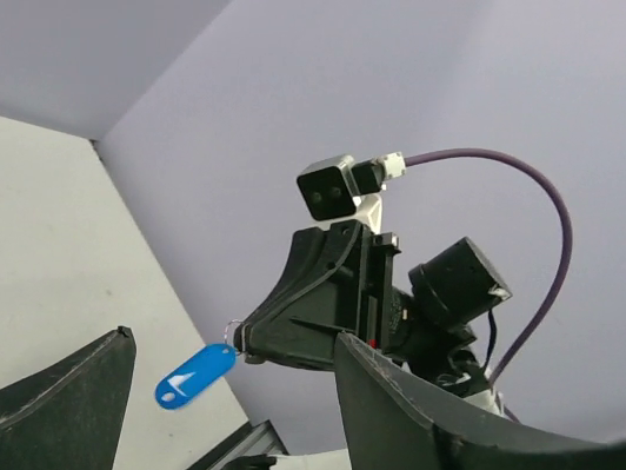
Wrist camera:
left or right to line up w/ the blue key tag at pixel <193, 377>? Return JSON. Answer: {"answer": "left"}
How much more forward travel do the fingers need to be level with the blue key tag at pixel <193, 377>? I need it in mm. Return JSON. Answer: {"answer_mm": 29}
